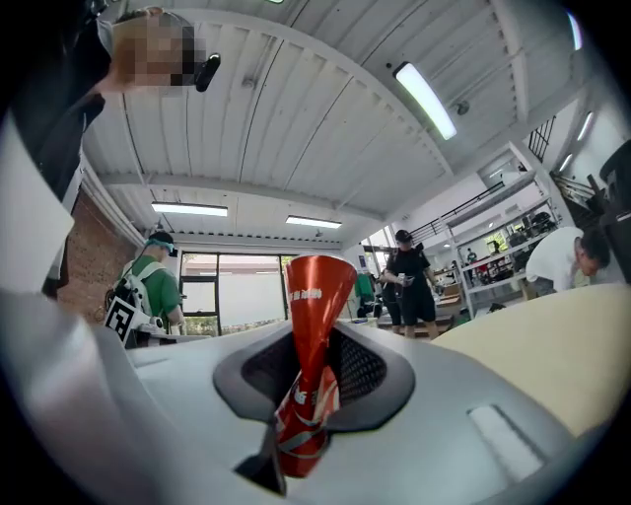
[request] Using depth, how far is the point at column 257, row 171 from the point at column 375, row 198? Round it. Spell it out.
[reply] Eight feet.
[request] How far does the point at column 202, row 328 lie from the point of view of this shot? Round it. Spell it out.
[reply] Eight feet.
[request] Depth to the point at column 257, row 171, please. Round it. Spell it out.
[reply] Six feet.
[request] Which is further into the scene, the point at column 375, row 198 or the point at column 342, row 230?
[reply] The point at column 342, row 230.
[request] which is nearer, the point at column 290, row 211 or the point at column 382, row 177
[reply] The point at column 382, row 177.
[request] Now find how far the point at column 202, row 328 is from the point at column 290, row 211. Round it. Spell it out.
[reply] Eleven feet.
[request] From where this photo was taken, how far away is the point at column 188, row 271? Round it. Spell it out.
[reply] Nine feet.
